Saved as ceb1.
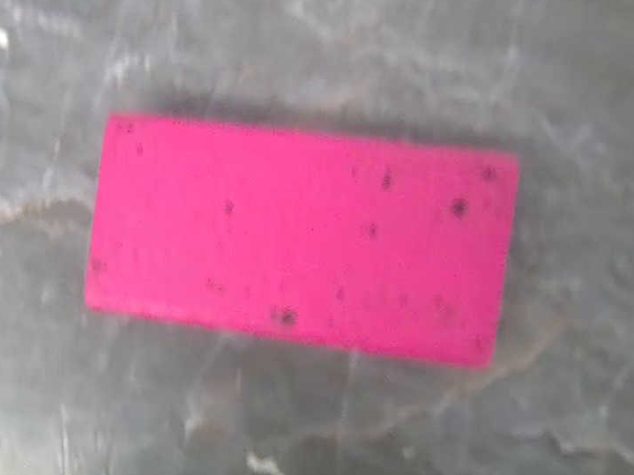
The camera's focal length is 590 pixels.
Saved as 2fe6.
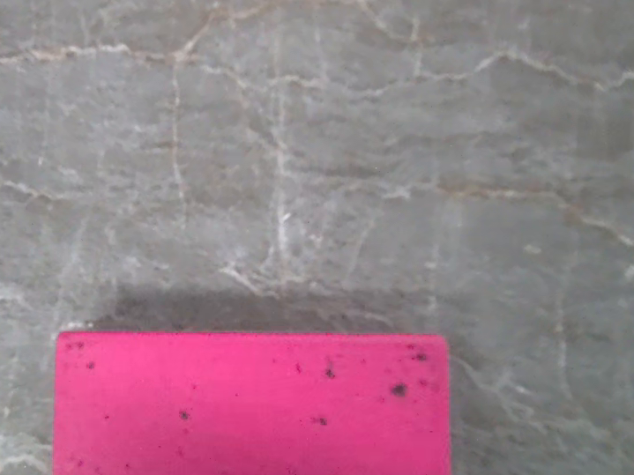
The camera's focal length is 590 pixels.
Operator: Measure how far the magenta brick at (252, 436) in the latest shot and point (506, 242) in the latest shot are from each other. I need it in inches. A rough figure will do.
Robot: roughly 2 inches
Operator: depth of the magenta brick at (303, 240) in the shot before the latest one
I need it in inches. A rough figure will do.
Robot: roughly 4 inches
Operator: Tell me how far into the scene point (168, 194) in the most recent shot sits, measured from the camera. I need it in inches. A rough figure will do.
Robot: roughly 4 inches
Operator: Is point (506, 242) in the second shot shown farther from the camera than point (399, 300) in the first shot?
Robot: yep
